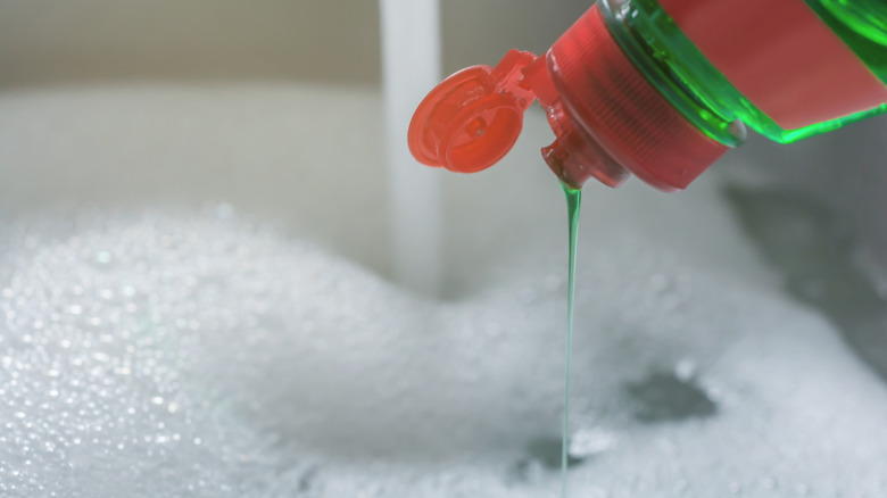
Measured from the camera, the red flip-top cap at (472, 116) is 21.1 centimeters away.
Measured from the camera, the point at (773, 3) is 18.8 centimeters away.
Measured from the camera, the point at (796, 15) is 18.8 centimeters away.
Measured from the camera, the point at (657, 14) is 19.6 centimeters away.
